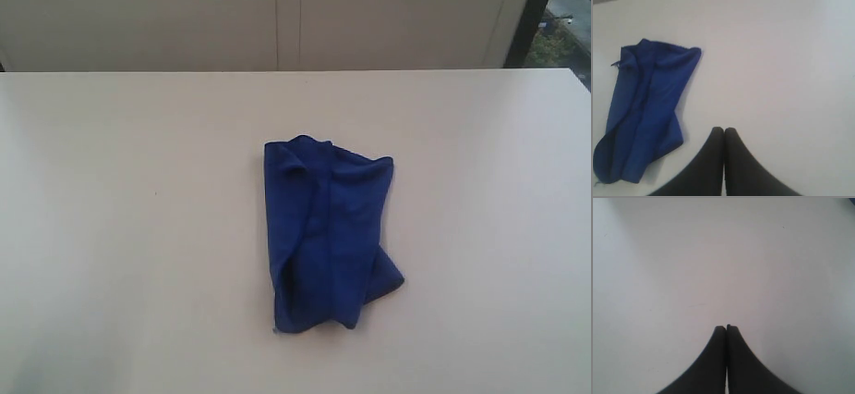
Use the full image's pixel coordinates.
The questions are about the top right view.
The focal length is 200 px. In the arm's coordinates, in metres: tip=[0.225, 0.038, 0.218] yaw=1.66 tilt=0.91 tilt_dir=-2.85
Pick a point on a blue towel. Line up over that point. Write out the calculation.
Blue towel: at (644, 110)
Where the gripper would land: (755, 181)
Gap right in the image ~ -0.203 m
Gap up in the image ~ 0.126 m
Image right, in the arm's axes = (cos(yaw), sin(yaw)) = (cos(1.66), sin(1.66)) = (-0.089, 0.996)
Image up, in the arm's axes = (-sin(yaw), cos(yaw)) = (-0.996, -0.089)
Move = gap right * image right + gap up * image up = -0.203 * (-0.089, 0.996) + 0.126 * (-0.996, -0.089) = (-0.107, -0.213) m
Goal = tip + move = (0.225, 0.038) + (-0.107, -0.213) = (0.118, -0.175) m
Length of the move = sqrt((-0.107)**2 + (-0.213)**2) = 0.238 m
Lined up before moving (within 0.02 m)? 0.238 >= 0.02, so no
